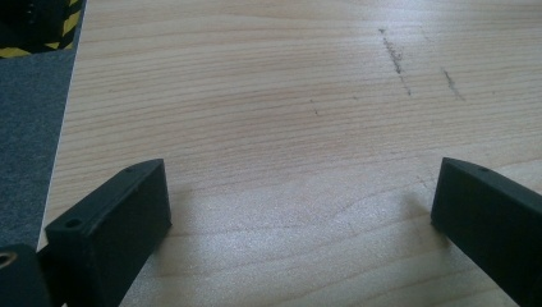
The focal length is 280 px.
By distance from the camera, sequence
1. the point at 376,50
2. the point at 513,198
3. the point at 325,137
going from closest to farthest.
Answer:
the point at 513,198 → the point at 325,137 → the point at 376,50

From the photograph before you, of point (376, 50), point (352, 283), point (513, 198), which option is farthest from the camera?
point (376, 50)

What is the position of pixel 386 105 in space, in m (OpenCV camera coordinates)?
(0.049, -0.021, 0.119)

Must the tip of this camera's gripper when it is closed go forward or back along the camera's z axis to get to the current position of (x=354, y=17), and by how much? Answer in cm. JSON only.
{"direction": "forward", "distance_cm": 3.1}

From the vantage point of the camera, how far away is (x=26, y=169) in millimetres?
770

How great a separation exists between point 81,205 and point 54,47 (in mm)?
1228

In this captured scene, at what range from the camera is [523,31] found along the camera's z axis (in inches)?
5.44

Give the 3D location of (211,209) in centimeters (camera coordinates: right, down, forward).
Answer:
(-2.2, 2.0, 9.9)

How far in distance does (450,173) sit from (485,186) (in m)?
0.010

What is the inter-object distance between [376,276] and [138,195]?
0.076m

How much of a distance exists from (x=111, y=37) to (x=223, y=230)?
4.53 inches

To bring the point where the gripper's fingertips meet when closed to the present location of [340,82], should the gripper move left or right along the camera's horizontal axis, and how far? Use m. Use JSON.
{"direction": "right", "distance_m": 0.021}

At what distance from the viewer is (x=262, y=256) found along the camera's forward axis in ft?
0.301

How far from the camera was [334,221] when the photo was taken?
3.81 inches

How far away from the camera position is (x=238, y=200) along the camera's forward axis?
0.100 m

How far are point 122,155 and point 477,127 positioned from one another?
5.70 inches

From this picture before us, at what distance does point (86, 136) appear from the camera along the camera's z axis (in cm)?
11.3

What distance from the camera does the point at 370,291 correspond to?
0.087 metres

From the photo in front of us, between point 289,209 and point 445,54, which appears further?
point 445,54

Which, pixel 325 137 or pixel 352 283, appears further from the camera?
pixel 325 137

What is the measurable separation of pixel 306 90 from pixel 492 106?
3.17 inches

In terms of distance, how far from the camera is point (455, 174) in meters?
0.077

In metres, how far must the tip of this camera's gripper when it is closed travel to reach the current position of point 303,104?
0.030

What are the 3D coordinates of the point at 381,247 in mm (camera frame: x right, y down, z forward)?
(37, 32, 93)

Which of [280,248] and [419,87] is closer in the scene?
[280,248]

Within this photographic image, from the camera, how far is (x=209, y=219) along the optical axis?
9.7 centimetres

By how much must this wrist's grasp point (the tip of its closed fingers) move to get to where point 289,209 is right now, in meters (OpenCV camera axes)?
(-0.003, 0.012, -0.015)
